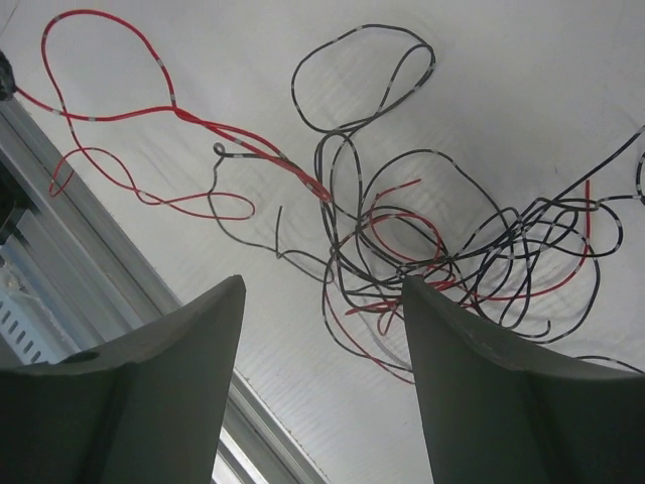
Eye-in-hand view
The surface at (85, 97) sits 10.9 inches from the camera.
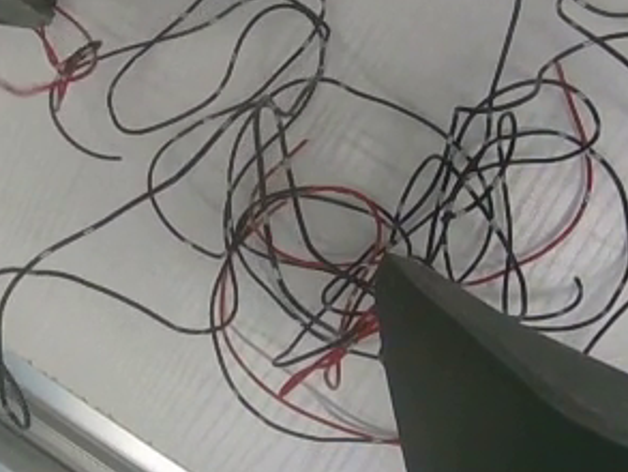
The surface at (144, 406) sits 12.4 inches from the camera.
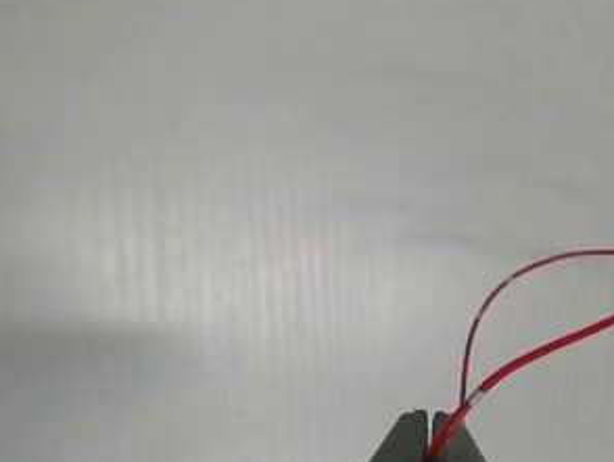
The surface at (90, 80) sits 9.6 inches from the camera.
